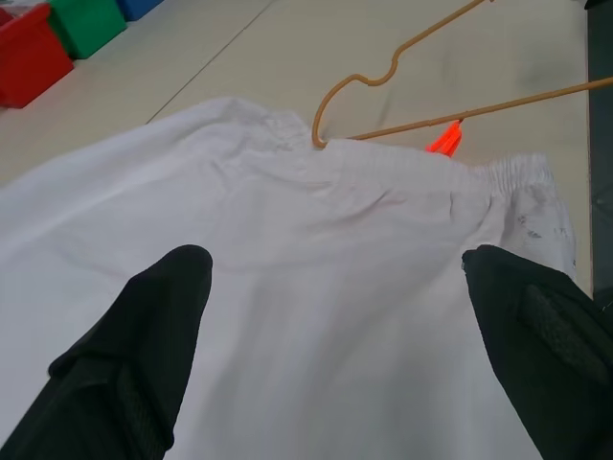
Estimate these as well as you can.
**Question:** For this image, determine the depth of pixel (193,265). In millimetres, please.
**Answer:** 90

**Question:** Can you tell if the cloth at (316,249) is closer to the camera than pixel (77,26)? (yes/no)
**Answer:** Yes

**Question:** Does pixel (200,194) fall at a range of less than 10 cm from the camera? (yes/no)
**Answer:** No

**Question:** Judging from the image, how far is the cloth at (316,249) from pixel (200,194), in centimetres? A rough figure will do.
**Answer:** 11

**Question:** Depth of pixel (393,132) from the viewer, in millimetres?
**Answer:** 301

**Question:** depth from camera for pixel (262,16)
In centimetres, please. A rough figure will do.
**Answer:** 52

